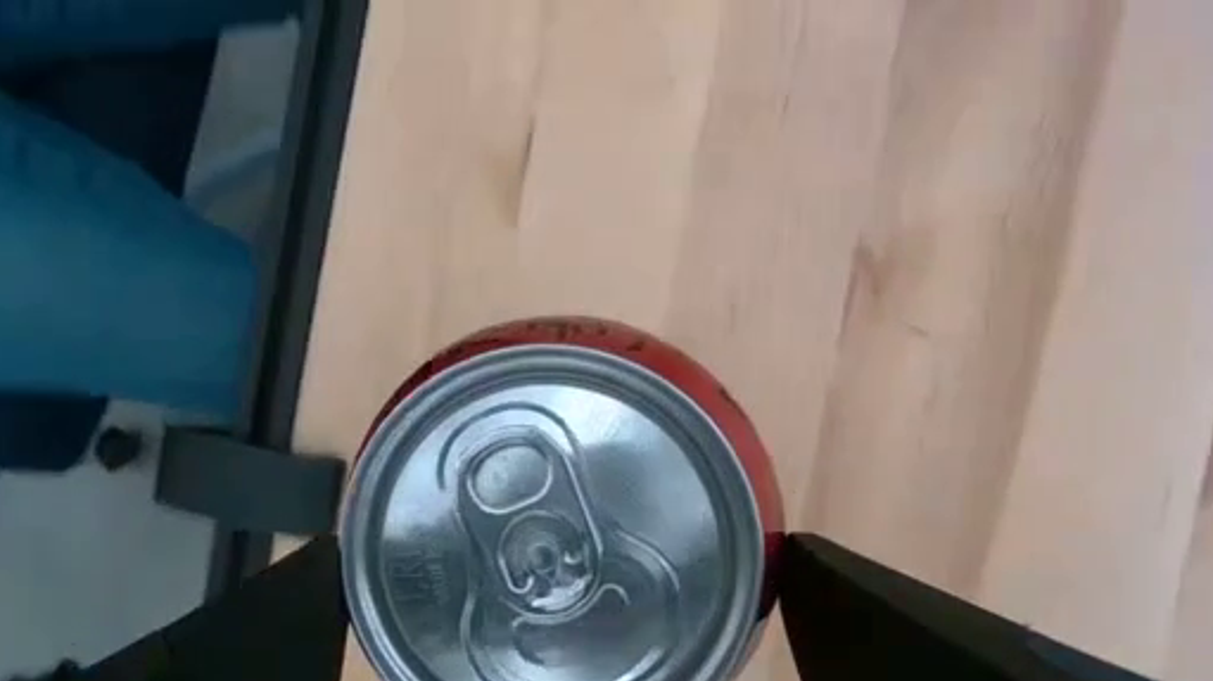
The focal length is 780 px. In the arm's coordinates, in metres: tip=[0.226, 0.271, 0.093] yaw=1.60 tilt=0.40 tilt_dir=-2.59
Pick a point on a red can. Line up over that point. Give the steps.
Red can: pixel (556, 551)
Spot straight below the gripper: (577, 560)
Error right in the picture ≈ -0.002 m
Error up in the picture ≈ 0.004 m
Picture right, in the arm's axes = (cos(yaw), sin(yaw)) = (cos(1.60), sin(1.60)) = (-0.029, 1.000)
Picture up, in the arm's axes = (-sin(yaw), cos(yaw)) = (-1.000, -0.029)
Move = error right · picture right + error up · picture up = -0.002 · (-0.029, 1.000) + 0.004 · (-1.000, -0.029) = (-0.004, -0.002) m
New position = tip + move = (0.226, 0.271) + (-0.004, -0.002) = (0.222, 0.269) m
Length of the move = √((-0.004)² + (-0.002)²) = 0.004 m
Already lined up (within 0.02 m)? 0.004 < 0.02, so yes
